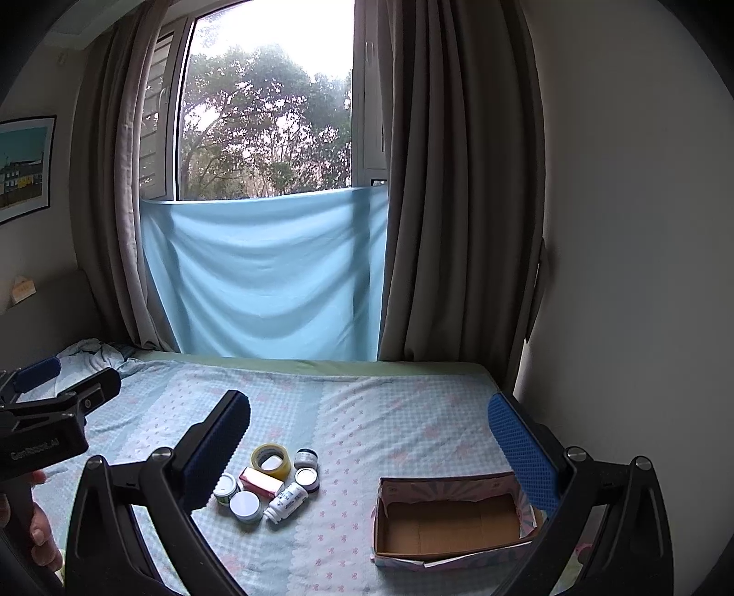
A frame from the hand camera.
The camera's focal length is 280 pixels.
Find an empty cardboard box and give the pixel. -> (x=447, y=521)
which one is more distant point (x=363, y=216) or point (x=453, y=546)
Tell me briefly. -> Ranking point (x=363, y=216) and point (x=453, y=546) by depth, the farther comes out as point (x=363, y=216).
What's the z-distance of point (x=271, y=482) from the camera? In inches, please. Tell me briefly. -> Point (x=271, y=482) is at a depth of 20 inches.
